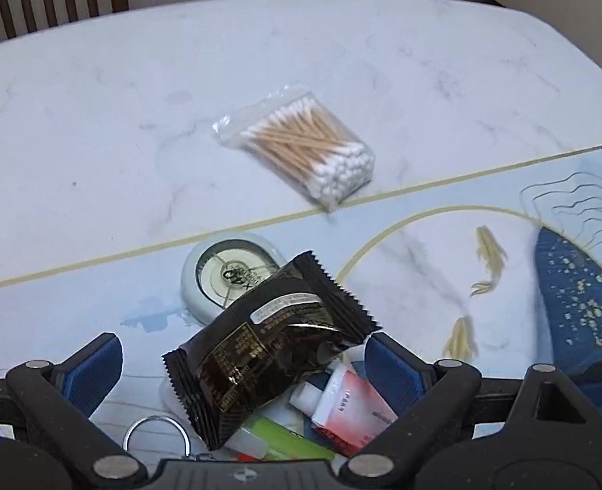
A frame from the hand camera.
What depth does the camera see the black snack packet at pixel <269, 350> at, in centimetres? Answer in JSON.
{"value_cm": 14.8}
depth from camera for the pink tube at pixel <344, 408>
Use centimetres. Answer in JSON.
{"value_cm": 15.8}
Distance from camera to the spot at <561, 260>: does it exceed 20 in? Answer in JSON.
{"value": false}
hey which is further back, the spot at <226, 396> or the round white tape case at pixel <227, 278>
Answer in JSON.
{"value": "round white tape case at pixel <227, 278>"}
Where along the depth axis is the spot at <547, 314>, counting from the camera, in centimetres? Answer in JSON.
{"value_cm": 22.8}
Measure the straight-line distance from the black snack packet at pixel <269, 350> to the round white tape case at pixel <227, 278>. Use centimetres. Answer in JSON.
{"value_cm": 6.2}
